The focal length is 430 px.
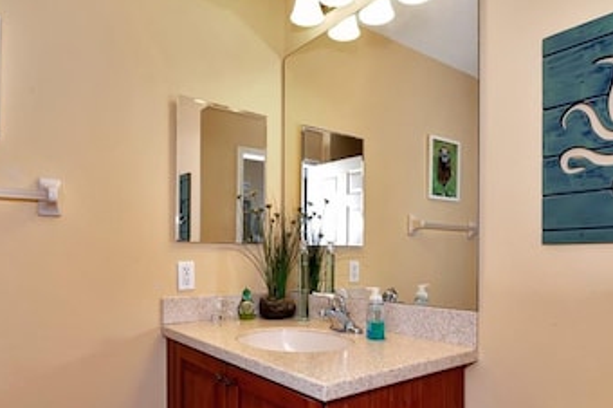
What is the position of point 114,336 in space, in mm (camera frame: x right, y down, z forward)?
(-710, 494, 1527)

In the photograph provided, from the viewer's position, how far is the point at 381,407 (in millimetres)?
1000

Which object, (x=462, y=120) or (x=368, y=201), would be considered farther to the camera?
(x=368, y=201)

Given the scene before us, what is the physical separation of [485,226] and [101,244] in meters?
1.29

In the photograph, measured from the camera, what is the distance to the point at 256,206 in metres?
1.93

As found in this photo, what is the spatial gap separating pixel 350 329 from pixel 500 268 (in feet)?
1.89

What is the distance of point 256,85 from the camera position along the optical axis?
2.01 m

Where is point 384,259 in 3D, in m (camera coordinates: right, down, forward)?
(0.29, 0.21, 1.60)

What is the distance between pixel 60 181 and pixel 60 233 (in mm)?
178

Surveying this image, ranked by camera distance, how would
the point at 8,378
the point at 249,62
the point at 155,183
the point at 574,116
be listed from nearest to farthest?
the point at 574,116, the point at 8,378, the point at 155,183, the point at 249,62

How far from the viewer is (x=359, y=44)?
1.80 metres

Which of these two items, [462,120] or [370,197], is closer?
[462,120]

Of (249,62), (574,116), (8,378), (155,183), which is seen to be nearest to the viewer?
(574,116)

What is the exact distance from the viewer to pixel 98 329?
1495 mm

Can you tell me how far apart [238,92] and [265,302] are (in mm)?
922

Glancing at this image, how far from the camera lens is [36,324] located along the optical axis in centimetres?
138

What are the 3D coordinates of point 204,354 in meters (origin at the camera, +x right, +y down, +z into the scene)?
(-0.34, 0.50, 1.36)

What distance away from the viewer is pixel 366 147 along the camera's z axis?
1762mm

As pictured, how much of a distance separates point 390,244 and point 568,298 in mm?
636

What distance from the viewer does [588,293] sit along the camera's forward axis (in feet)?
3.37

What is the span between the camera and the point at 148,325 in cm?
161

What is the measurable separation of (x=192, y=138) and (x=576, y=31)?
132cm
